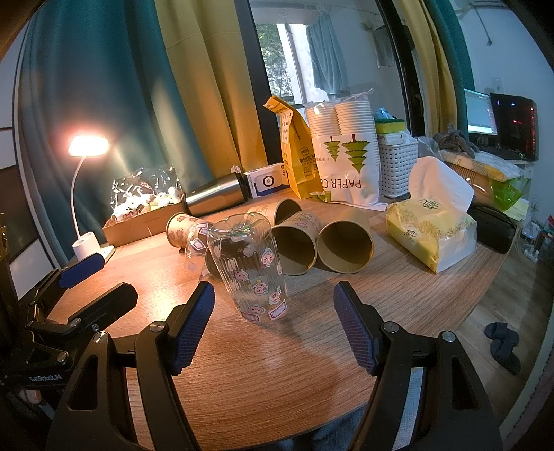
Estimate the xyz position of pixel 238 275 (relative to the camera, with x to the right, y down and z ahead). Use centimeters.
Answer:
(-3.2, 4.4, 18.8)

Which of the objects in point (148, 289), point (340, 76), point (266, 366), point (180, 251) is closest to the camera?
point (266, 366)

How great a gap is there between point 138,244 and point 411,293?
0.577 meters

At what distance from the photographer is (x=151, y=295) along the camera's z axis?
282 mm

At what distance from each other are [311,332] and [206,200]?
1.461 feet

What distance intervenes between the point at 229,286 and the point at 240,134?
1.543 feet

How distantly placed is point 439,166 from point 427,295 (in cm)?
16.6

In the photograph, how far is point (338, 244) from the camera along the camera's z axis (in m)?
0.286

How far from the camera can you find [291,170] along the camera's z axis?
0.503m

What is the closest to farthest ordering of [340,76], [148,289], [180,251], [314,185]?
[148,289], [180,251], [314,185], [340,76]

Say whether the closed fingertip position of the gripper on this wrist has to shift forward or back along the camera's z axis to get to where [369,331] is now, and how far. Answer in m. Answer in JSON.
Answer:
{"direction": "back", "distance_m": 0.056}

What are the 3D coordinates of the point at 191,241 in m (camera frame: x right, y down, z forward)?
(-0.125, 0.021, 0.305)

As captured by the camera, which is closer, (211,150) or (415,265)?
(415,265)

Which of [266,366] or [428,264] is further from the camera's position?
[428,264]

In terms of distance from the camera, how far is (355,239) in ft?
0.907

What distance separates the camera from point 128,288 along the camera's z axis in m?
0.110

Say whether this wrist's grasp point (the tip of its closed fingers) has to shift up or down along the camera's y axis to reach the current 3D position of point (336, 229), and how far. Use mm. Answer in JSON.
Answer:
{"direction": "up", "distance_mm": 33}

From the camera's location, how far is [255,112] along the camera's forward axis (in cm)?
53.4

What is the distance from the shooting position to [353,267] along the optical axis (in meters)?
0.254

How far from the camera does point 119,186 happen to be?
0.500m

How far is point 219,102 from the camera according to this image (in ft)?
1.567

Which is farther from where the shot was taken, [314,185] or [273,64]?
[273,64]

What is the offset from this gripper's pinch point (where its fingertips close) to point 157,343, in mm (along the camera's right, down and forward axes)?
(-45, 7, -66)

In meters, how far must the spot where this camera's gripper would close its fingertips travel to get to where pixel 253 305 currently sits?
0.086

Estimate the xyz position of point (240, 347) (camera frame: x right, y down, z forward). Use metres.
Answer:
(-0.033, 0.119, 0.186)

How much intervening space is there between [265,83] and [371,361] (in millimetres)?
746

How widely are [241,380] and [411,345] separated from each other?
15.1 centimetres
